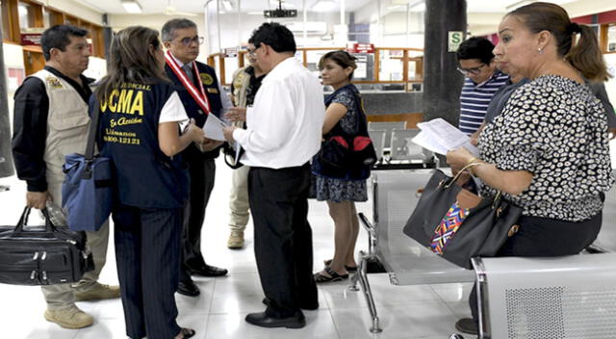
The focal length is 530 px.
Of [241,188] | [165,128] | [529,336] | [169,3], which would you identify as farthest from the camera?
[169,3]

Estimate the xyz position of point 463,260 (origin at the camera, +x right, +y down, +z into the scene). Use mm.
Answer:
(451, 264, 1526)

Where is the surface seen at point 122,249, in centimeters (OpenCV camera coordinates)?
(-83, 36, 235)

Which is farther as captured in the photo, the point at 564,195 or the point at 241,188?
the point at 241,188

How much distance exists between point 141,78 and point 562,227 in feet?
5.38

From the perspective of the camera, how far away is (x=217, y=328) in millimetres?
2725

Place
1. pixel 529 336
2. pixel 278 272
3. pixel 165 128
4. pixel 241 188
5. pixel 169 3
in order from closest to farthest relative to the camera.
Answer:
pixel 529 336 → pixel 165 128 → pixel 278 272 → pixel 241 188 → pixel 169 3

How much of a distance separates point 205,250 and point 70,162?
1.94m

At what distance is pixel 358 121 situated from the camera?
3104mm

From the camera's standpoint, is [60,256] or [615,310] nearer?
[615,310]

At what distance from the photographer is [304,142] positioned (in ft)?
8.11

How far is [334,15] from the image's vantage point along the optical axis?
1400 cm

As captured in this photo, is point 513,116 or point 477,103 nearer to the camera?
point 513,116

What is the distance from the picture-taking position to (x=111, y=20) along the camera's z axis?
1733cm

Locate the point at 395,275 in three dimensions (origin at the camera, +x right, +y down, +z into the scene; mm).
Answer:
(391, 478, 2363)

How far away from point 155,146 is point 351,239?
63.6 inches

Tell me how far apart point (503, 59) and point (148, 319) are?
1.84 m

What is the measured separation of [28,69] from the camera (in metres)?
11.0

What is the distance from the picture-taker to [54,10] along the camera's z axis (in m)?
12.9

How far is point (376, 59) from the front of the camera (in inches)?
390

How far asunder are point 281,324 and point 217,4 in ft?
38.5

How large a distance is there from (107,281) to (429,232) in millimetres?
2547

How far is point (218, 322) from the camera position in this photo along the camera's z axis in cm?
280
